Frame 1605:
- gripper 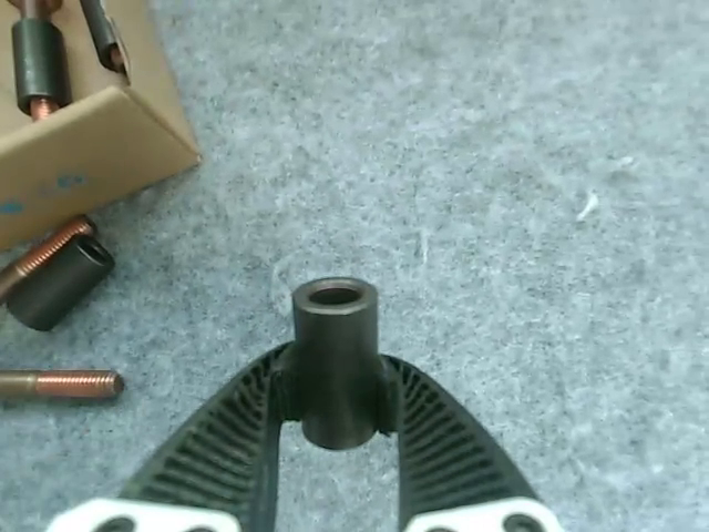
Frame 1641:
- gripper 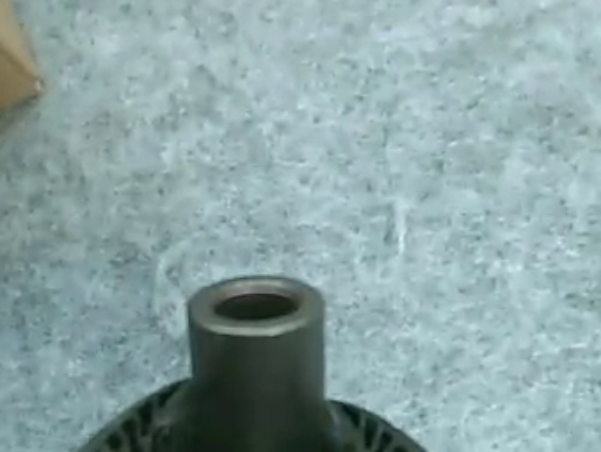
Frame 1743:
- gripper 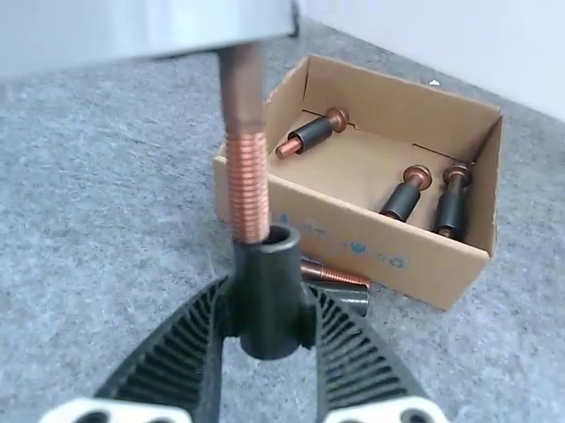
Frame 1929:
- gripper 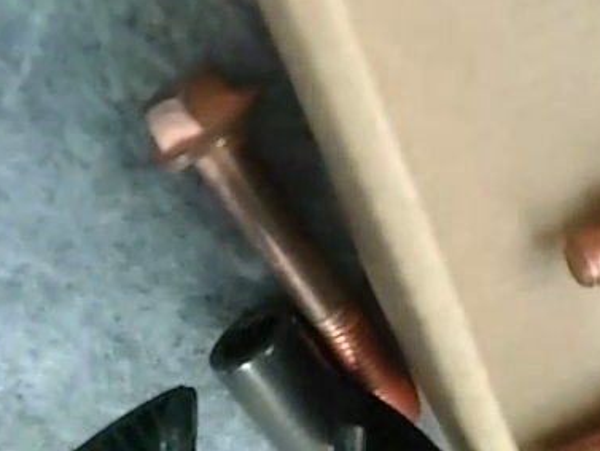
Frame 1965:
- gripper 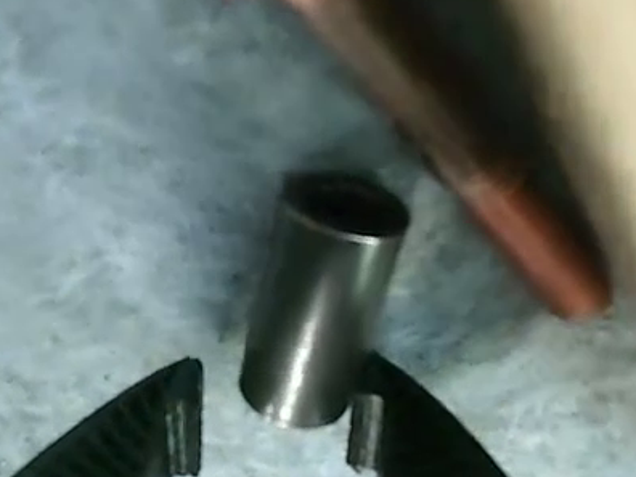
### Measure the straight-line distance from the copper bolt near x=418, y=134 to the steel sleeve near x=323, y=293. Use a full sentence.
In the real scene, the copper bolt near x=418, y=134 and the steel sleeve near x=323, y=293 are separated by 2.3 centimetres, point to point.

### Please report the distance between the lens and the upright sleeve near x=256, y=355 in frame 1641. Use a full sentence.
The upright sleeve near x=256, y=355 in frame 1641 lies at roughly 10.2 centimetres from the camera.

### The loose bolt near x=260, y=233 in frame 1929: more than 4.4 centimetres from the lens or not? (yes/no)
yes

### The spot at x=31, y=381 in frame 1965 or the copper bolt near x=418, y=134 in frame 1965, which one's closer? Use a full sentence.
Of the copper bolt near x=418, y=134 in frame 1965 and the spot at x=31, y=381 in frame 1965, the lower depth value goes to the copper bolt near x=418, y=134 in frame 1965.

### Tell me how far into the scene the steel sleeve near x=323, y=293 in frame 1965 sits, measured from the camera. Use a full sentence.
The distance from the camera to the steel sleeve near x=323, y=293 in frame 1965 comes out to 9.3 centimetres.

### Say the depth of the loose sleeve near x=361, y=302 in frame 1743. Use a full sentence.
From the lens, the loose sleeve near x=361, y=302 in frame 1743 is about 21.8 centimetres away.

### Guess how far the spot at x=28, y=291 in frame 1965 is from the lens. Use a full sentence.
In camera coordinates, the spot at x=28, y=291 in frame 1965 has a depth of 11.5 centimetres.

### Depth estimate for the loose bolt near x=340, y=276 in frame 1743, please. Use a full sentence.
Along the camera's viewing axis, the loose bolt near x=340, y=276 in frame 1743 is 23.0 centimetres out.

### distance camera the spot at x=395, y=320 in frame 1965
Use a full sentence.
The spot at x=395, y=320 in frame 1965 has a depth from the camera of 11.2 centimetres.

